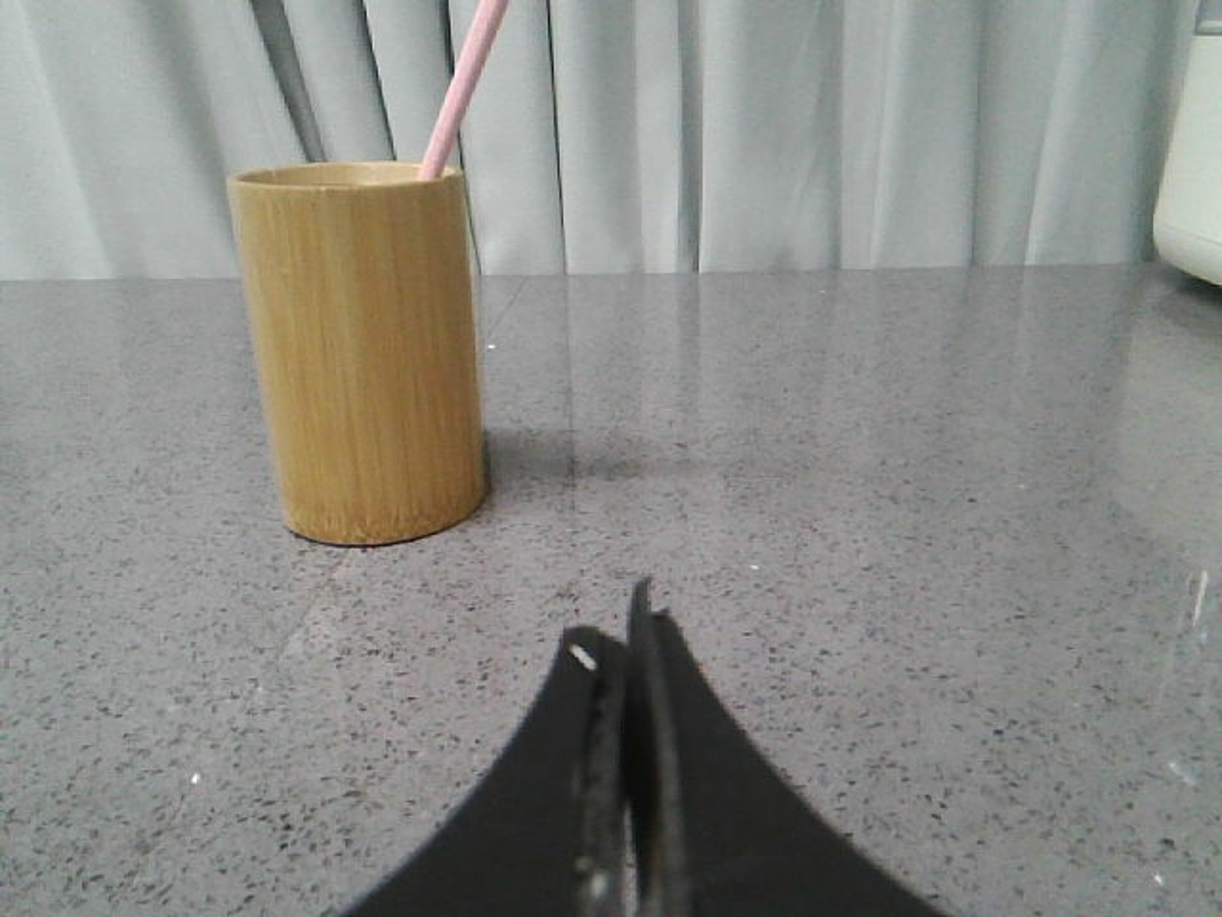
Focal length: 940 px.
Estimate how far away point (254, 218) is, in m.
0.31
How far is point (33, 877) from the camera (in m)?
0.21
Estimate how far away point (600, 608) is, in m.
0.31
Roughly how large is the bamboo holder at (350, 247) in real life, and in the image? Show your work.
Real size ~ 14.9 cm
Edges: (344, 164), (373, 543)
Apparent size = sqrt((373 - 344)**2 + (543 - 164)**2) = 380 px
